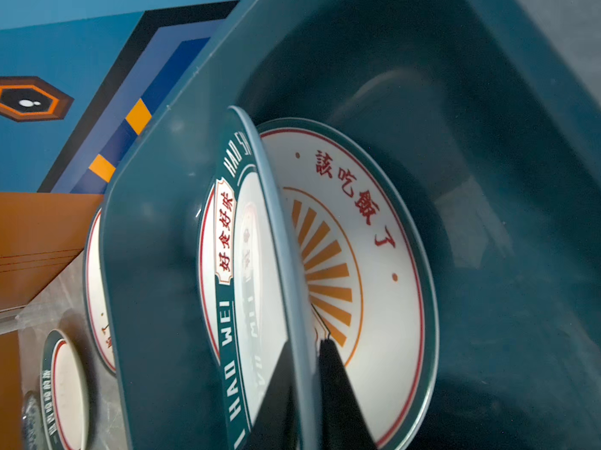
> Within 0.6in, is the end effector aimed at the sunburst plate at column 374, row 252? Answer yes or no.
no
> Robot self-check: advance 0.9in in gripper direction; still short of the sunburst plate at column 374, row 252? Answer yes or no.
yes
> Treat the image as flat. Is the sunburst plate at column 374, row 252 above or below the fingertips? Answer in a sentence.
The sunburst plate at column 374, row 252 appears above the fingertips in the image.
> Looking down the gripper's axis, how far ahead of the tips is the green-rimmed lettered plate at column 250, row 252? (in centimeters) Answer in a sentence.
The green-rimmed lettered plate at column 250, row 252 lies ahead of the gripper tips, along the gripper axis, by 6.1cm.
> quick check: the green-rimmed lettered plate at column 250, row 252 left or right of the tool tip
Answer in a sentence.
To bring the tool in line with the green-rimmed lettered plate at column 250, row 252, nudge it left.
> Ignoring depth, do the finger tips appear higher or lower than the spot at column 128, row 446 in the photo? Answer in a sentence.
In the photo, the finger tips appear higher than the spot at column 128, row 446.
